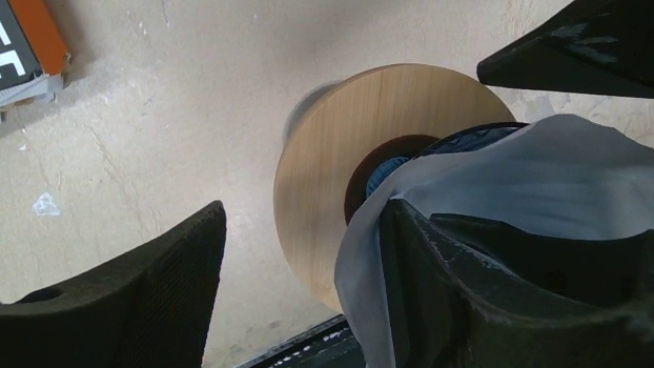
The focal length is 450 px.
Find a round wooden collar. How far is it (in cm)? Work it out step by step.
Position in the image: (400, 101)
Opposite edges: (285, 254), (450, 70)
Apparent span = sqrt((450 - 285)^2 + (254 - 70)^2) = 247 px
Physical span ≈ 10.5 cm
Depth = focal length * physical span / apparent span = 450 * 10.5 / 247 = 19.1 cm
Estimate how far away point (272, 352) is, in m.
0.361
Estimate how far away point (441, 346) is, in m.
0.079
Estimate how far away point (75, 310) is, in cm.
6.1
